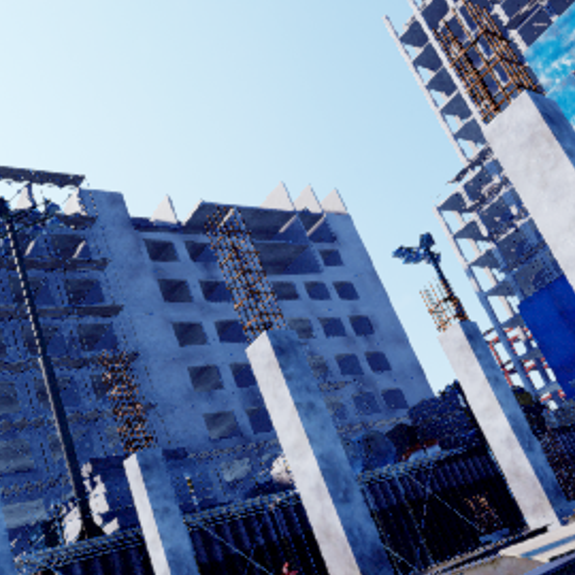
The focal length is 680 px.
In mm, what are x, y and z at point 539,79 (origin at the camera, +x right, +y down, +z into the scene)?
(26020, -21121, 74215)

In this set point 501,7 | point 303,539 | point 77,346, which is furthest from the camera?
point 501,7

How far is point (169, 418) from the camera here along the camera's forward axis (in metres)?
48.4

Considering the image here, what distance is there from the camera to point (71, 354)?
1841 inches

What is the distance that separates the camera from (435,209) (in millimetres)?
80916

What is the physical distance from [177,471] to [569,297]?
53.9 meters

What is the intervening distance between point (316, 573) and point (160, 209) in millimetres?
53322

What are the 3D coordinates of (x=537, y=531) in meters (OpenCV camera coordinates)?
(4.47, 4.42, 12.04)

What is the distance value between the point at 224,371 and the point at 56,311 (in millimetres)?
14001

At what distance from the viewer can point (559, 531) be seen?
7.16 meters

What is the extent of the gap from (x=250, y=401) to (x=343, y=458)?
44436 mm

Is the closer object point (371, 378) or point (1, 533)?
point (1, 533)

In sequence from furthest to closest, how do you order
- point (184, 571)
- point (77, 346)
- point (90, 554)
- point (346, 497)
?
point (77, 346) > point (90, 554) > point (184, 571) > point (346, 497)

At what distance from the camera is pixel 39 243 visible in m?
50.5

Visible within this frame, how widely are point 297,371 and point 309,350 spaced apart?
50.9 metres

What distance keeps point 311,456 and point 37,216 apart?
16238 millimetres

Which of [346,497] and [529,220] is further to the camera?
[529,220]

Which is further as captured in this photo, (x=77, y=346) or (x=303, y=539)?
(x=77, y=346)

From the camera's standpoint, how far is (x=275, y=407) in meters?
10.3

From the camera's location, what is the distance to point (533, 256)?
2747 inches

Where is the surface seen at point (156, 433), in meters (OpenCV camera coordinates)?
(-9.35, 10.48, 47.10)

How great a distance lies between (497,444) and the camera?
1306cm

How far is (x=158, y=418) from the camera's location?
4787 centimetres
